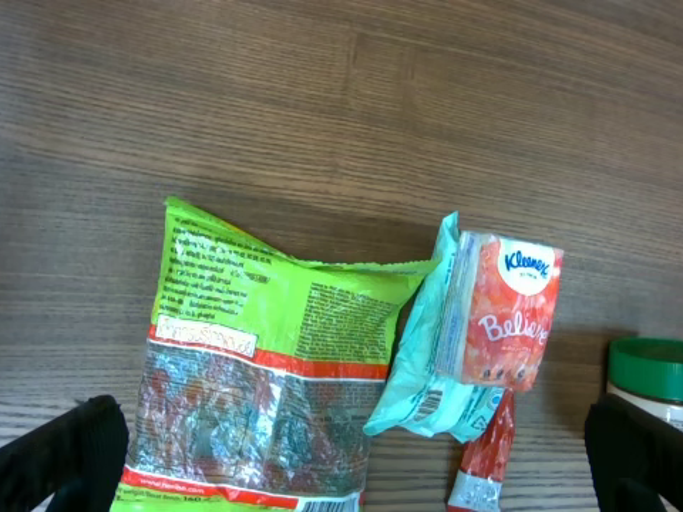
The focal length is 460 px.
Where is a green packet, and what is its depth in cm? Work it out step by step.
Pixel: (273, 326)
Opposite edges: (145, 354), (379, 395)
Span in the image = sqrt((379 - 145)^2 + (395 - 354)^2) = 238 px
Actual span: about 12.2 cm
Depth = focal length * actual span / span in the image = 460 * 12.2 / 238 = 23.6 cm
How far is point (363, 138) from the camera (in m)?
0.268
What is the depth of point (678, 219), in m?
0.334
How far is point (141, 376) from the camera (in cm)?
24.1
